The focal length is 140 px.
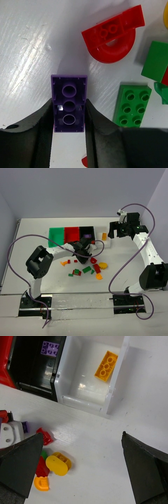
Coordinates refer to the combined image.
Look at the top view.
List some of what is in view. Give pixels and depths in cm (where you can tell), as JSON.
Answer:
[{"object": "purple brick", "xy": [69, 84], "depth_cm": 11.6}, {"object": "red arch brick", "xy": [112, 40]}, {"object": "green plate", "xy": [132, 105], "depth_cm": 15.2}]

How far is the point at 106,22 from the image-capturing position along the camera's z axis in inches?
4.14

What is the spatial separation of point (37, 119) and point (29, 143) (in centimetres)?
2.3

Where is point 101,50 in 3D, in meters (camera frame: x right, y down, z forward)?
(0.015, -0.028, 0.118)

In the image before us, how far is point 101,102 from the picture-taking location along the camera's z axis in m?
0.16

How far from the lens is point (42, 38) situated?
0.402ft

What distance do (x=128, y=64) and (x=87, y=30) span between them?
0.195 ft

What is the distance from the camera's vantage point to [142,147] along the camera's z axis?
32 mm

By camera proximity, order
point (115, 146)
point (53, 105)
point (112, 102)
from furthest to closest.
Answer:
1. point (112, 102)
2. point (53, 105)
3. point (115, 146)

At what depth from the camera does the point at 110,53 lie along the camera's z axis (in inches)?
4.79

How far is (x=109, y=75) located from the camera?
0.14 metres

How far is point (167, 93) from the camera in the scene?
143 mm

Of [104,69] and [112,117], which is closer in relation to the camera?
[104,69]

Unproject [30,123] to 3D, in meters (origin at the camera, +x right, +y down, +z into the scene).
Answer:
(-0.032, 0.023, 0.079)

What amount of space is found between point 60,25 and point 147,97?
0.372 ft

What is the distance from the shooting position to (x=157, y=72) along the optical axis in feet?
0.39

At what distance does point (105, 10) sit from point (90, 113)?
0.287ft

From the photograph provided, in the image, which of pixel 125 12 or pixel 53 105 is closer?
pixel 125 12
